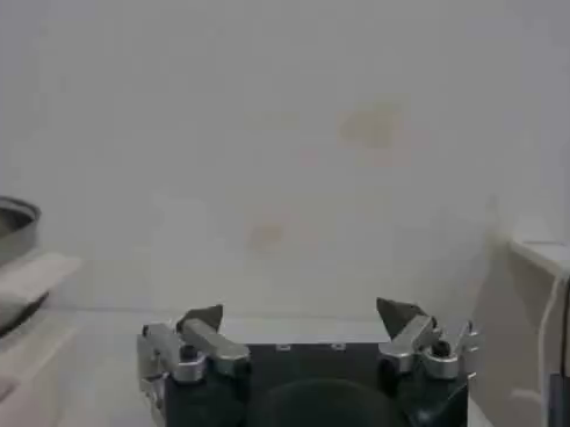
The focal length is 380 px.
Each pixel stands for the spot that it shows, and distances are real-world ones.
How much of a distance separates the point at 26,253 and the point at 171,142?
0.298m

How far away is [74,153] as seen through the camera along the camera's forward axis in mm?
556

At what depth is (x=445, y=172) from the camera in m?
0.595

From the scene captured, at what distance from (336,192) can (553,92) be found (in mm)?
366

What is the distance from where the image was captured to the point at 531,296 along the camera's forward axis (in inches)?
25.39

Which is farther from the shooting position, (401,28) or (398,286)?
(398,286)

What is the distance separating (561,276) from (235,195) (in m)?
0.466

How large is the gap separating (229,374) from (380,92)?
52.7 cm

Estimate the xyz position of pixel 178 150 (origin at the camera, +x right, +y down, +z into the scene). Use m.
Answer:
(-0.160, -0.094, 0.567)

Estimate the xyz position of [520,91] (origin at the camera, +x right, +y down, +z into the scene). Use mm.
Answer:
(359, -186, 576)

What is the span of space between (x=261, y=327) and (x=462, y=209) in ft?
1.220

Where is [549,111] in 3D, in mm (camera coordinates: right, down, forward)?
(410, -157, 584)

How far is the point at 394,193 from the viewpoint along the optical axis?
598 millimetres

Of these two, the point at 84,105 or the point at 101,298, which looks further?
the point at 101,298

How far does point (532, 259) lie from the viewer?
573mm

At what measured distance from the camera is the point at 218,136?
1.857 feet

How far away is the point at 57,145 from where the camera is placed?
1.810 ft

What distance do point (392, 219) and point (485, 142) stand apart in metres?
0.186

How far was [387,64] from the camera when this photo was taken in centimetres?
55.8

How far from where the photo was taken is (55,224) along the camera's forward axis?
581 mm

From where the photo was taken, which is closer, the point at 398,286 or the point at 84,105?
the point at 84,105
